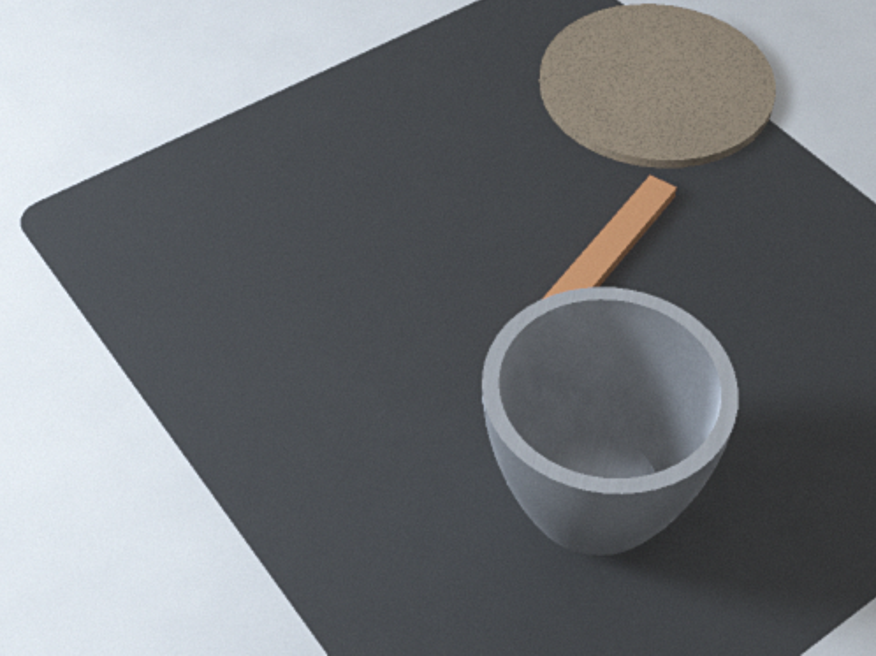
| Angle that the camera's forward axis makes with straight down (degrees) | 39 |
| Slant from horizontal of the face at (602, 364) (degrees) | 76 |
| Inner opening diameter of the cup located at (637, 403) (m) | 0.06 |
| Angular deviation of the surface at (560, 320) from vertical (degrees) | 4 |
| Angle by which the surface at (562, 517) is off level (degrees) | 78 |
